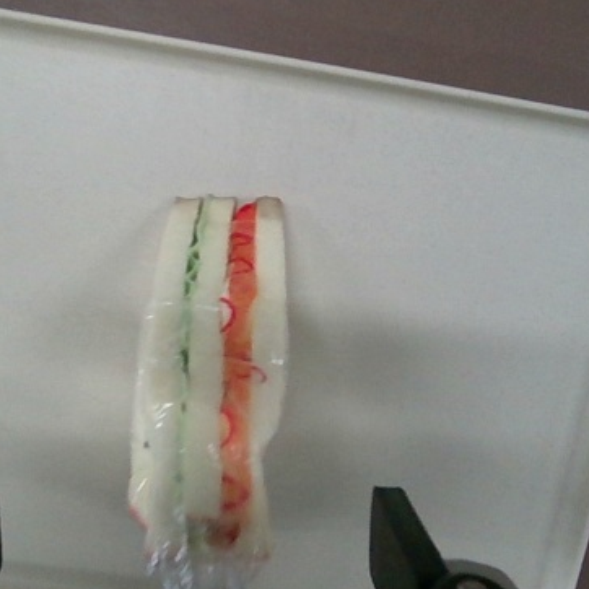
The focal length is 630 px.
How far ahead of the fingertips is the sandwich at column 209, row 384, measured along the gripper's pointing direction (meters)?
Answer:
Roughly 0.055 meters.
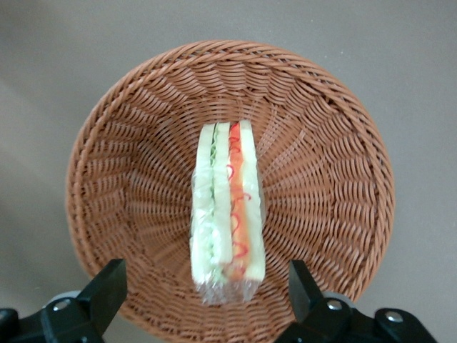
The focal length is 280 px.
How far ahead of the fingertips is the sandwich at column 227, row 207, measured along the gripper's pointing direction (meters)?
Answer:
Roughly 0.039 meters.
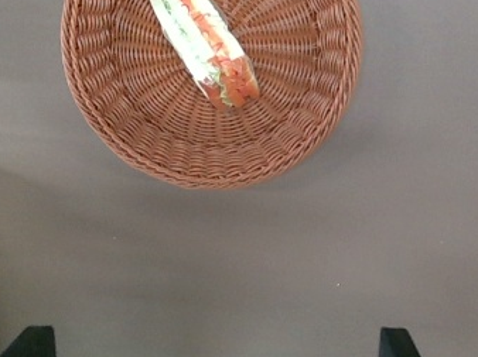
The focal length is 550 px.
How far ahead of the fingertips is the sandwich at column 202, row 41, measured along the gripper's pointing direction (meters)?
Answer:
Roughly 0.342 meters.
